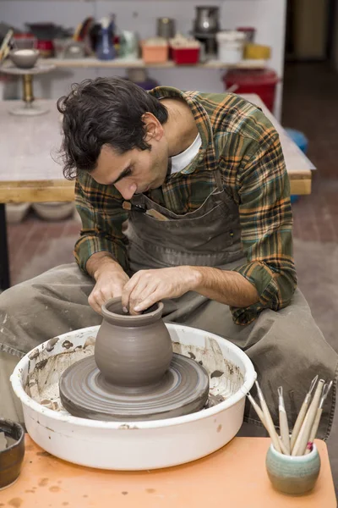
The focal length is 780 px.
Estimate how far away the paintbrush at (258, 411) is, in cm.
186.1
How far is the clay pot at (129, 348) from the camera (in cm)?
206.8
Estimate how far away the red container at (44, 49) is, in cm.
627.3
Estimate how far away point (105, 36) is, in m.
6.164
